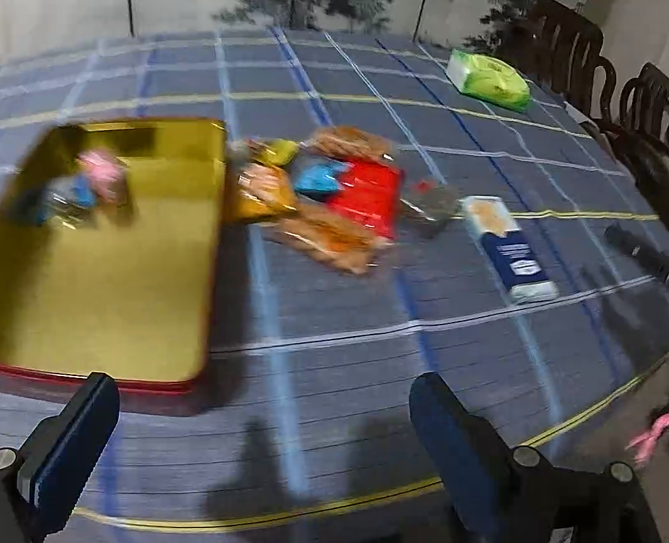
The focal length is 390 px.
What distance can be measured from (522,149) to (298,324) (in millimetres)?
446

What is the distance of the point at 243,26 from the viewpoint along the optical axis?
3.273 feet

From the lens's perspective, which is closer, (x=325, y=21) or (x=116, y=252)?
(x=116, y=252)

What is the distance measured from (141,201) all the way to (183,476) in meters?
0.222

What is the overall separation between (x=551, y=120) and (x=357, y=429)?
696mm

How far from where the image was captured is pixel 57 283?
0.754 ft

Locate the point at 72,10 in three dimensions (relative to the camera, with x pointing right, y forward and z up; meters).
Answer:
(-0.729, 0.751, 0.789)

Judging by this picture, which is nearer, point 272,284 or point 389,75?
point 272,284

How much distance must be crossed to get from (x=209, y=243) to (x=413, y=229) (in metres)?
0.175

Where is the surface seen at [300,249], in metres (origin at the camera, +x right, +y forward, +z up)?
(-0.026, 0.295, 0.017)

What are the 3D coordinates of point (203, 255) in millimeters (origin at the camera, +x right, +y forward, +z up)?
(-96, 274, 12)

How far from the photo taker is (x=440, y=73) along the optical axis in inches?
24.35

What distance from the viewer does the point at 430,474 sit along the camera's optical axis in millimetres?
212

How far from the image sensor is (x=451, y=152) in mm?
439

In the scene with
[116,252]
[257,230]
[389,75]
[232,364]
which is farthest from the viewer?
[389,75]

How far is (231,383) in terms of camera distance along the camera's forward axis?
0.725 feet

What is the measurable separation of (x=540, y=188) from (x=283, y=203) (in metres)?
0.353

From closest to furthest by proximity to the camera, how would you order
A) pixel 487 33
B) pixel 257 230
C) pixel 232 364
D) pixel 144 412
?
pixel 144 412 → pixel 232 364 → pixel 257 230 → pixel 487 33

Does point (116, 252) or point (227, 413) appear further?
point (116, 252)

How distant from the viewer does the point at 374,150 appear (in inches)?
14.04

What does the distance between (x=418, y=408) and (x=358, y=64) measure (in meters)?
0.583

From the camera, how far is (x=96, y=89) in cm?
40.0

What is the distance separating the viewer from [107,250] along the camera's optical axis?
0.841 feet
